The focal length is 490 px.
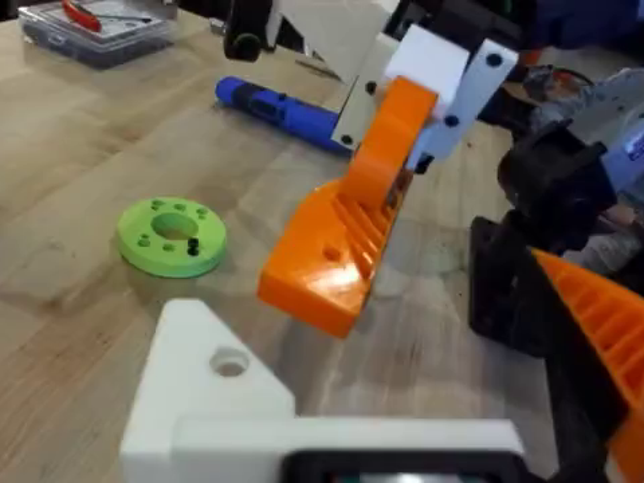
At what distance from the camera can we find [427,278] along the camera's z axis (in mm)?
486

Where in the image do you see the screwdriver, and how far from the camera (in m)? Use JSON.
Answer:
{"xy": [275, 112], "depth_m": 0.632}

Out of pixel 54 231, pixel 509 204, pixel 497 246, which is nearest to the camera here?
pixel 54 231

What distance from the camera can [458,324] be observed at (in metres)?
0.443

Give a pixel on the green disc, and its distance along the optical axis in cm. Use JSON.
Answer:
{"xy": [172, 236], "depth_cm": 41.3}

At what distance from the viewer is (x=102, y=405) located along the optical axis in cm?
28.2

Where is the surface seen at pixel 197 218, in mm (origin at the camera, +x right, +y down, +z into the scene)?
(-108, -20, 420)

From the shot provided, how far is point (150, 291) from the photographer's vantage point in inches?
14.31

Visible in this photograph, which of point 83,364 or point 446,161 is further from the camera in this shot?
point 446,161

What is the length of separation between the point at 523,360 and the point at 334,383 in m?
0.184

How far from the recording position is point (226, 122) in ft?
2.061

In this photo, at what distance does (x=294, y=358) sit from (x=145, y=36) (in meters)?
0.582

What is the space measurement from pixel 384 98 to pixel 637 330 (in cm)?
12.6

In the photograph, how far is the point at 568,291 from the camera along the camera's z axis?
0.495 feet

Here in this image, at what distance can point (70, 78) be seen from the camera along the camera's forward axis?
59.9 centimetres

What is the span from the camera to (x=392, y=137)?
0.201 meters

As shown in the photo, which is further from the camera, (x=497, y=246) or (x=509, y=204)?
(x=509, y=204)

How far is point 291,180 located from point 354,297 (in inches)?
15.63

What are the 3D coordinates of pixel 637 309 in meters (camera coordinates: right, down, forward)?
(0.085, 0.018, 0.137)
